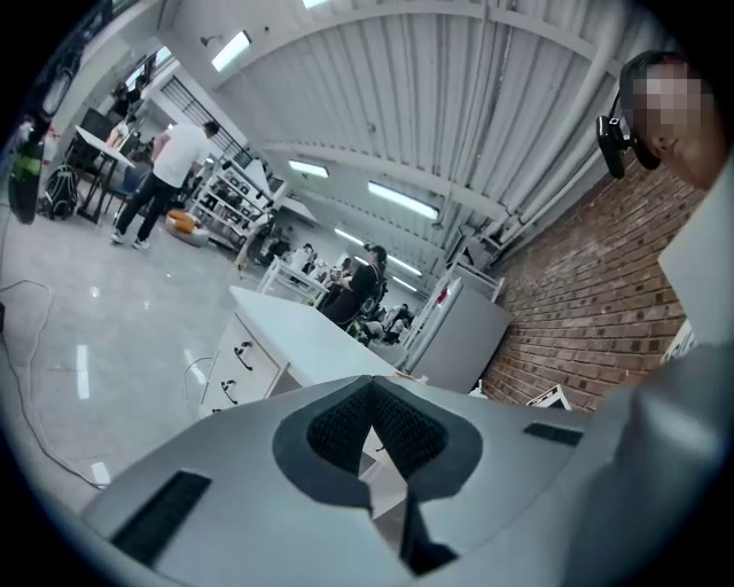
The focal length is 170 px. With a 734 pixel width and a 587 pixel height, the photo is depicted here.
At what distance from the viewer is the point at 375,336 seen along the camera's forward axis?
4.149 metres

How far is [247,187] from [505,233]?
5.237 metres

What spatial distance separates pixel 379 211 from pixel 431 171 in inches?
77.57

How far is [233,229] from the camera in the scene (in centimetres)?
336.6

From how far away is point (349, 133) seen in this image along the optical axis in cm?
212.2

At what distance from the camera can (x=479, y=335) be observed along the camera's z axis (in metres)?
1.217

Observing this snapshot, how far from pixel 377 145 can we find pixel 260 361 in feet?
9.676

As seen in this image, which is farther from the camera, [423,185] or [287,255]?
[287,255]

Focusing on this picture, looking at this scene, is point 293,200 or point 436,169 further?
point 293,200

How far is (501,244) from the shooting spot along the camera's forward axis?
1.974 m

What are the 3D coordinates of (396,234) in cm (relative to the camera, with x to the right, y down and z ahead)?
(69.7, -144.9, 429.2)

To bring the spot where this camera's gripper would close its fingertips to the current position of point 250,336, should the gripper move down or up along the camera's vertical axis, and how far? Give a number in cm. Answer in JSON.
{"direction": "down", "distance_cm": 10.7}

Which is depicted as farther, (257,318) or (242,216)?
(242,216)

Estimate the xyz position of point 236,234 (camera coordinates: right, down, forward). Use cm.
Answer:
(-311.5, -133.2, 340.3)

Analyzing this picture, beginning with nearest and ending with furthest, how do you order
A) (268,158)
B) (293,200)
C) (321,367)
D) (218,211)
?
(321,367) < (218,211) < (268,158) < (293,200)

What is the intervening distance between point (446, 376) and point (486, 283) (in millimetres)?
1246

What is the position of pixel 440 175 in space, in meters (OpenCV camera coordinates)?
(1.017, -1.630, 2.089)

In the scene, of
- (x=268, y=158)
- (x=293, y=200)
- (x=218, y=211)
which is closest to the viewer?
(x=218, y=211)

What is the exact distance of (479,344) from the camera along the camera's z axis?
1.202 m

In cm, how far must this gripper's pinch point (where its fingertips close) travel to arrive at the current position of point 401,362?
137.8

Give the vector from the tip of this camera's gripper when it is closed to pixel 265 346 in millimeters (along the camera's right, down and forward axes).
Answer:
(-348, 131, 397)

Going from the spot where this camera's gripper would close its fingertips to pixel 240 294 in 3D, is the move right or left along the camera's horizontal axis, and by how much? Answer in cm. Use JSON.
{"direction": "left", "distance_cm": 46.5}

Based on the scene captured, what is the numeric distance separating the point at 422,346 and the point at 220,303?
86.34 inches

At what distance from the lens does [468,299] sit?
128.7 centimetres

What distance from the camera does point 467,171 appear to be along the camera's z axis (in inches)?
68.94

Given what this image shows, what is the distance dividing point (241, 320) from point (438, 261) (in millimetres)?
4419

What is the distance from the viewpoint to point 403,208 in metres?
3.301
